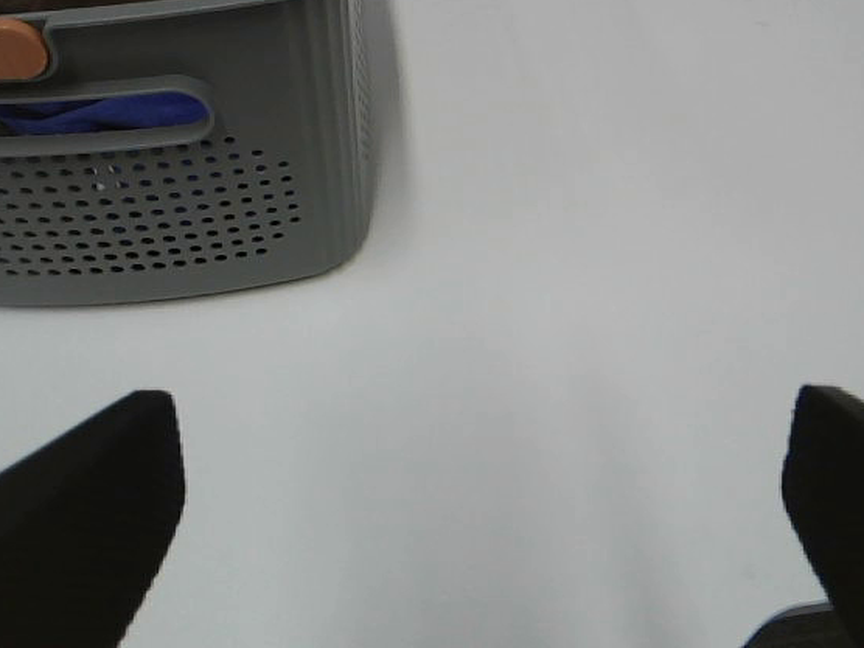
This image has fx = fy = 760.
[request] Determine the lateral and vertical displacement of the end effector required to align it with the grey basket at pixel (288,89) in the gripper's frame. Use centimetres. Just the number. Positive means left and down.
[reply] (+8.2, -1.6)
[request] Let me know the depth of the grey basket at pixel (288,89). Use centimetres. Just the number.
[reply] 33.4
